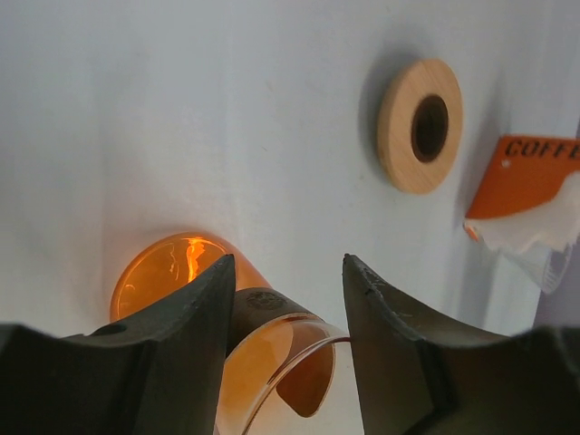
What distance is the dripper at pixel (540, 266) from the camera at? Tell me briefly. Along the camera's viewing axis, the dripper at pixel (540, 266) is 480 mm out.
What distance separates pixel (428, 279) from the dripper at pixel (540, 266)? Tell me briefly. From pixel (428, 279) to the dripper at pixel (540, 266) it is 182 mm.
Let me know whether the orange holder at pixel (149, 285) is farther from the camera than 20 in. No
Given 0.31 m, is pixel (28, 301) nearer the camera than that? Yes
